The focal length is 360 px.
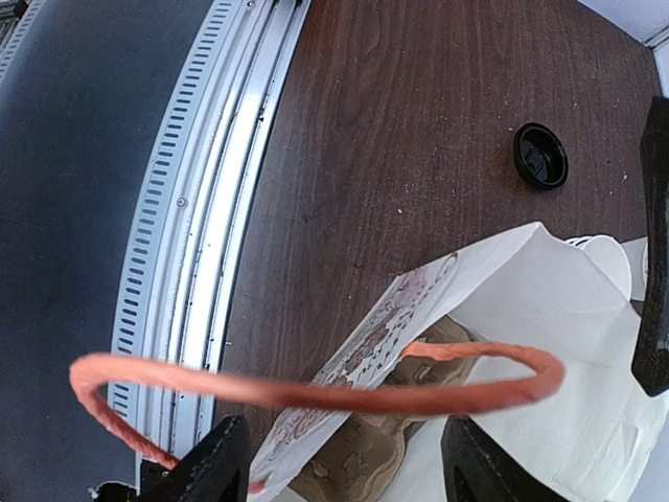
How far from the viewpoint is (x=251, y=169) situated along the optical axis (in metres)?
0.364

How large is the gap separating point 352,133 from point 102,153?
0.969ft

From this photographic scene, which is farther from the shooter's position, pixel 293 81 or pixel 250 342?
pixel 293 81

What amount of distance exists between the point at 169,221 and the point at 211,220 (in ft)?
0.155

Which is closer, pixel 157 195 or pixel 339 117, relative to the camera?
pixel 157 195

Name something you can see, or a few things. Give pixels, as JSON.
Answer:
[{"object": "orange handle", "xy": [315, 395]}]

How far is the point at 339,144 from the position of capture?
378mm

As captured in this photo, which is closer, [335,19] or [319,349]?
[319,349]

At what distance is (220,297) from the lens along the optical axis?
350mm

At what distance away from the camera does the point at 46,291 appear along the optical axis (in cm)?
32.1

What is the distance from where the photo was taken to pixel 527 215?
399mm

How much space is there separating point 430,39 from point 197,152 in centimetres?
32.8

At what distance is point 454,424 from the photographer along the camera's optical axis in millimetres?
89

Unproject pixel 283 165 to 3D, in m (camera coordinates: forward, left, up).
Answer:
(0.369, 0.060, 0.088)

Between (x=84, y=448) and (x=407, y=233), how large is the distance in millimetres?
473

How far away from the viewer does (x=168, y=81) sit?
1.178 ft

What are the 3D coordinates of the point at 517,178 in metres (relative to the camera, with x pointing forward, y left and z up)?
(0.401, -0.223, 0.088)

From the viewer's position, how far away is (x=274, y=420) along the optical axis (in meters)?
0.344
